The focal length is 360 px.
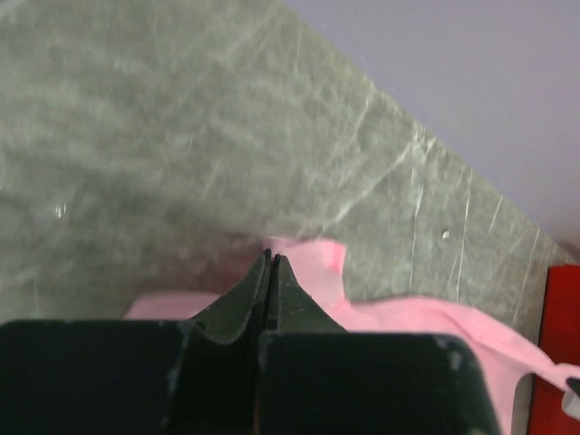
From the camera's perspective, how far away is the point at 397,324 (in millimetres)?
335

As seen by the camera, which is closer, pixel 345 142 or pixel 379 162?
pixel 345 142

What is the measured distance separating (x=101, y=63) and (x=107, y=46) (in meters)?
0.010

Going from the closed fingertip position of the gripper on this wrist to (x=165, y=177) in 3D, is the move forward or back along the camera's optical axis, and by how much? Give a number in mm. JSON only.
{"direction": "forward", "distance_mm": 53}

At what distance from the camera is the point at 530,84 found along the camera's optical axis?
0.897ft

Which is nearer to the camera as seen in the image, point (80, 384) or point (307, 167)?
point (80, 384)

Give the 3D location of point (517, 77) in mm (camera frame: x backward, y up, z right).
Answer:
(-271, 110, 176)

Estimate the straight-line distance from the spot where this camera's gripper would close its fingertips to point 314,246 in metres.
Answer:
0.123

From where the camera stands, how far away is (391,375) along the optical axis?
0.102ft

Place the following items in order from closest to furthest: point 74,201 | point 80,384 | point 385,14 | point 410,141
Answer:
1. point 80,384
2. point 74,201
3. point 385,14
4. point 410,141

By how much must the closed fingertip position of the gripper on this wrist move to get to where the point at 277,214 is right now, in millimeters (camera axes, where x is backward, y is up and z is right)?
(-101, 22, -2)

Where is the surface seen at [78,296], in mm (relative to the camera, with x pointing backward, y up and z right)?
(-178, -39, -107)

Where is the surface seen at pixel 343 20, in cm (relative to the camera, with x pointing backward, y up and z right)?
(-25.9, 14.7, 4.1)

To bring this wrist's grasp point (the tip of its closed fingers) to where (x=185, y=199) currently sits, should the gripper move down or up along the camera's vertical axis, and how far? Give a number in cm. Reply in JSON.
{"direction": "up", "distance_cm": 3.0}

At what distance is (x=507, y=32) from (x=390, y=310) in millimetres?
235

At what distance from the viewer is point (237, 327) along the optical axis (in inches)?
2.93

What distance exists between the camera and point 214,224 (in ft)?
0.728

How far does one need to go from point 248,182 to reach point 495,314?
1.360 ft

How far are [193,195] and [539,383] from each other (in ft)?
2.080

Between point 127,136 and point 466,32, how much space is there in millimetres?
232

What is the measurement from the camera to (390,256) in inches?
12.98

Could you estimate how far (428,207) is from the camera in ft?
1.196

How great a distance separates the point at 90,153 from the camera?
0.587 ft

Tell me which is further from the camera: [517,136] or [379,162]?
[517,136]

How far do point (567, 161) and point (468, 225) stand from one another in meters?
0.116

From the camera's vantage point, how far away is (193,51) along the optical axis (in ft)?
0.687

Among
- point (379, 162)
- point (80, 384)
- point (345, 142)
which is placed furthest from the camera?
point (379, 162)
